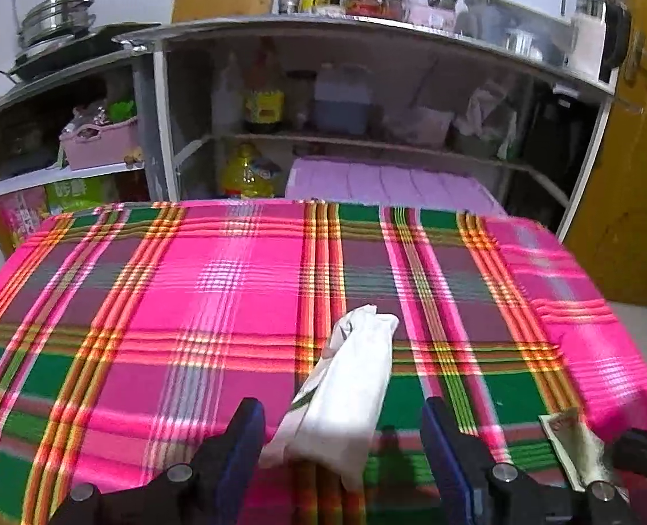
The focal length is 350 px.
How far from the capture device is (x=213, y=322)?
0.206 meters

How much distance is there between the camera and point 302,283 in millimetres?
239

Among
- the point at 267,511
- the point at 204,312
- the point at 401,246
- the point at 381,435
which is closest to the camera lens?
the point at 267,511

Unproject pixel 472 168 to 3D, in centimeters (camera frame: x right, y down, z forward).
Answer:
(50.0, -33.4, 109.4)

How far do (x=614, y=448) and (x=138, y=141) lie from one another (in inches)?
34.46

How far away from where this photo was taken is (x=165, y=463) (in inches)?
5.11

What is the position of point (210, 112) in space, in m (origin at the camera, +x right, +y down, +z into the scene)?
(-0.338, -0.456, 0.943)

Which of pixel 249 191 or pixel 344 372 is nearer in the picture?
pixel 344 372

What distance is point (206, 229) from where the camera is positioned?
0.294m

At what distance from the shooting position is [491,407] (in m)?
0.162

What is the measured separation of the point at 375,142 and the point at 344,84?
0.191 m

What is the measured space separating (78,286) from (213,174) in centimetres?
97.0

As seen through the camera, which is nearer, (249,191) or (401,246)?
(401,246)

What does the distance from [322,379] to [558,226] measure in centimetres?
95.4

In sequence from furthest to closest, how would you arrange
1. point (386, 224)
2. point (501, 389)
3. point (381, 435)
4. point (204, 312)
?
point (386, 224) → point (204, 312) → point (501, 389) → point (381, 435)

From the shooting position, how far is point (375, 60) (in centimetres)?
96.0

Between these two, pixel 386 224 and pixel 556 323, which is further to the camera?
pixel 386 224

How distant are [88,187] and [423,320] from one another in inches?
36.69

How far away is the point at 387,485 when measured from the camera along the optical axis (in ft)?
0.422

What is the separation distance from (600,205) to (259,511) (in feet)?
3.911

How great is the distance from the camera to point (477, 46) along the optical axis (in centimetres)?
56.0

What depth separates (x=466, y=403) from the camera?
6.49 inches

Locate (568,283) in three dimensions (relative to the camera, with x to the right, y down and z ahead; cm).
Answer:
(22.1, 1.1, 26.2)
